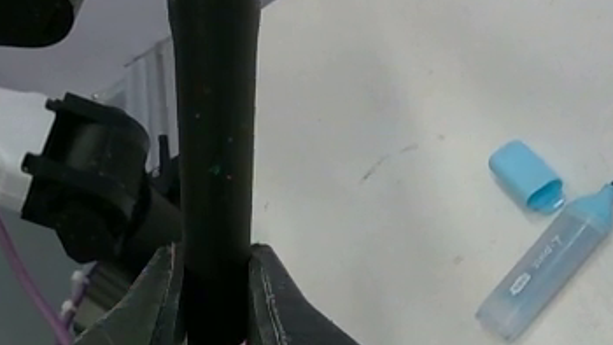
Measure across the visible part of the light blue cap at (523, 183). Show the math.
True size ≈ 2.5 cm
Opposite edges: (511, 196), (543, 163)
Size in the image = √((543 - 511)² + (196 - 163)²) = 46 px
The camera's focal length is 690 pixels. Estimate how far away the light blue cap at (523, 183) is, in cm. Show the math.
Distance from the camera = focal length × true size / size in the image = 690 × 2.5 / 46 = 37.5 cm
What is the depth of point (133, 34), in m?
0.735
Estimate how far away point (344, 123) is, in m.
0.514
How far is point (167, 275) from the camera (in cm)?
11.5
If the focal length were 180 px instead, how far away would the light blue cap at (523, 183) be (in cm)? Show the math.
Distance from the camera = focal length × true size / size in the image = 180 × 2.5 / 46 = 9.8 cm
